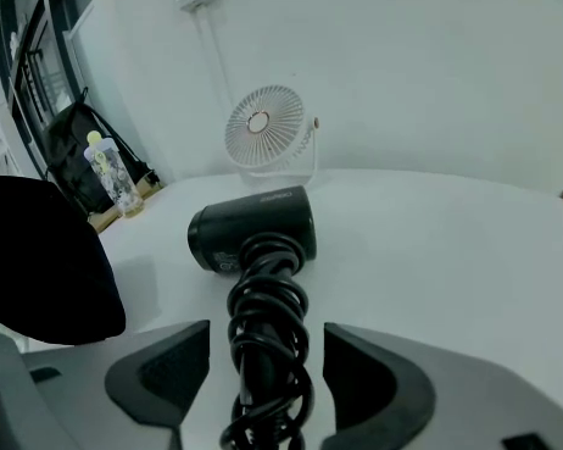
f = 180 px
The spot at <252, 70> is at a depth of 363 mm.
The distance between the lens and the spot at <150, 242> is 298 mm.
Straight-line distance, the spot at <296, 67> to the spot at <395, 94>: 220 mm.
Taking depth into account, the spot at <252, 70> and the spot at <262, 129> are 244 mm apart.
The spot at <262, 129> and the spot at <167, 172> differ in depth, and the closer of them is the spot at <262, 129>.
The depth at the spot at <395, 94> is 320 mm.
